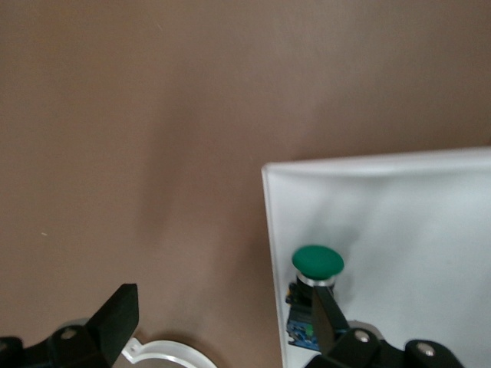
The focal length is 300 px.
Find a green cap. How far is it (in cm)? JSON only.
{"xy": [317, 262], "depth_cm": 27.3}
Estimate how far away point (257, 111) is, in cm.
29.8
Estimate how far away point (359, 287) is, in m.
0.296
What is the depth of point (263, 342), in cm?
36.3
